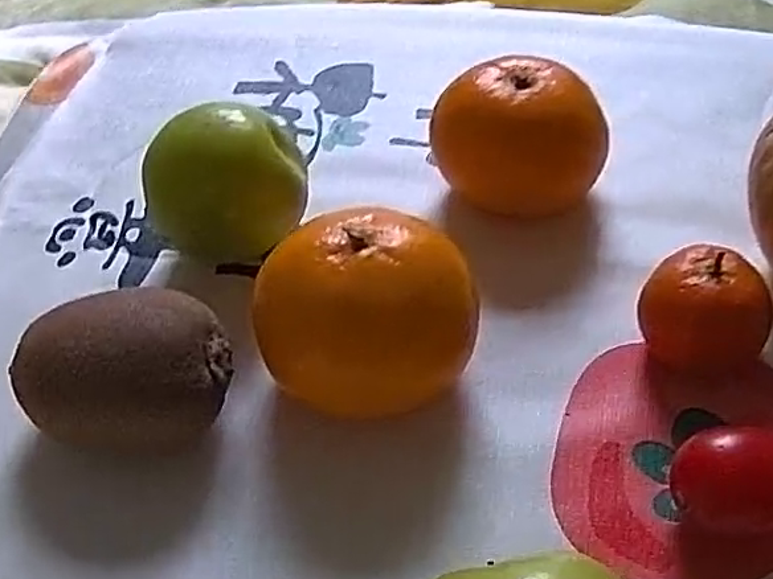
To shift a zoomed-in viewing window from the orange at 367,313 over to the kiwi, would the window move right or left?
Answer: Left
Suppose the orange at 367,313 gets packed so it sits right over the kiwi. In the photo, does the orange at 367,313 move left or right?
Answer: Left
